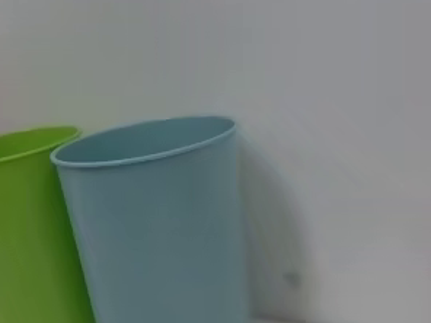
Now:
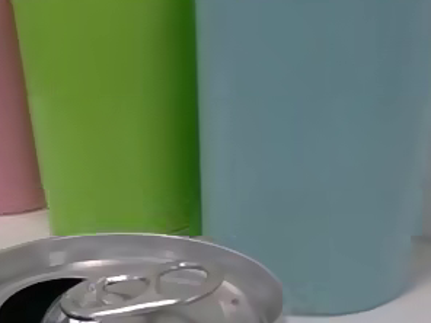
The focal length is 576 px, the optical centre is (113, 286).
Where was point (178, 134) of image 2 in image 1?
[73, 267]
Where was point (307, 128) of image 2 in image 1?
[143, 275]
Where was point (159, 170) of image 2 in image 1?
[63, 295]
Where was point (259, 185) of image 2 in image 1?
[121, 312]
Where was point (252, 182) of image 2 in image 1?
[117, 310]
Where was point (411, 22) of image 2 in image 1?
[192, 205]
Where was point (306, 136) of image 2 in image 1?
[143, 279]
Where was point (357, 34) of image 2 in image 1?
[158, 217]
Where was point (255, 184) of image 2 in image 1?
[119, 311]
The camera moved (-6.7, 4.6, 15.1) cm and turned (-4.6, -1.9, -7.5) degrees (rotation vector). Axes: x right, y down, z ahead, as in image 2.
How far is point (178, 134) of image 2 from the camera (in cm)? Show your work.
Match in image 1: (73, 267)
Lens distortion: small
With the camera's turn undone = (73, 267) rotated by (4.6, 1.9, 7.5) degrees = (98, 217)
Shift in y = 217 - 134 = 83 px
Pixels from centre = 217 - 286 = -69 px
Depth = (focal length * move down - pixels from centre * move ahead) / shift = (576 * 4.6 - (-69) * 15.1) / 83 = (2649.6 - (-1041.9)) / 83 = 3691.5 / 83 = 44.5 cm
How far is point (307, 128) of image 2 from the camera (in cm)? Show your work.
Match in image 1: (143, 275)
Lens distortion: small
With the camera's turn undone = (143, 275) rotated by (4.6, 1.9, 7.5) degrees = (167, 234)
Shift in x = 167 - 307 = -140 px
Pixels from centre = 167 - 113 = 54 px
Depth = (focal length * move right - pixels from centre * move ahead) / shift = (576 * (-6.7) - 54 * 15.1) / (-140) = (-3859.2 - 815.4) / (-140) = -4674.6 / (-140) = 33.4 cm
